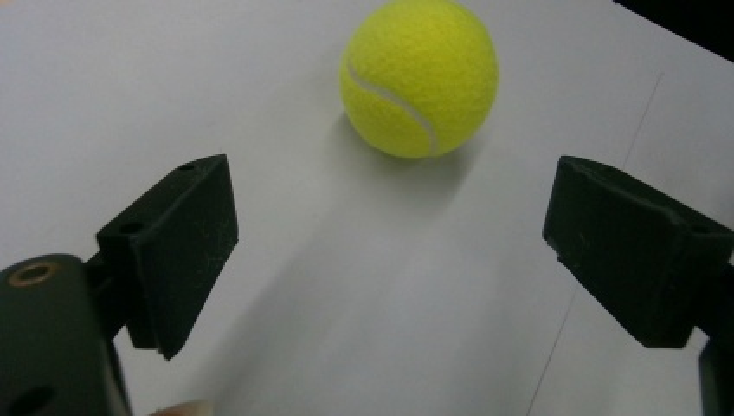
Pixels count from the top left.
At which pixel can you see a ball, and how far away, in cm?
(419, 78), 13 centimeters
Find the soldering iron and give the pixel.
Not in frame.
